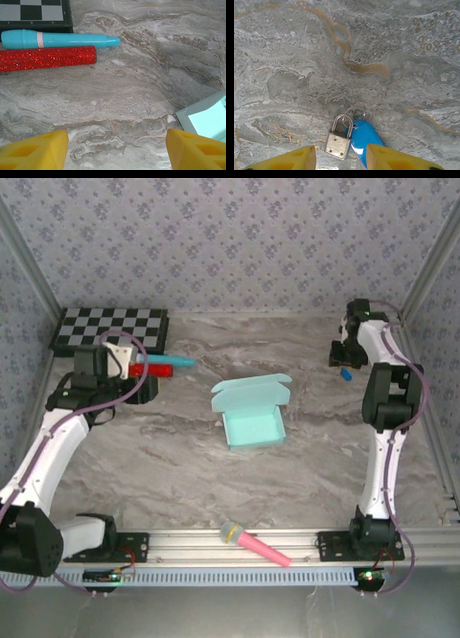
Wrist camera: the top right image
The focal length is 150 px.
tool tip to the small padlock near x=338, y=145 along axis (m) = 0.016
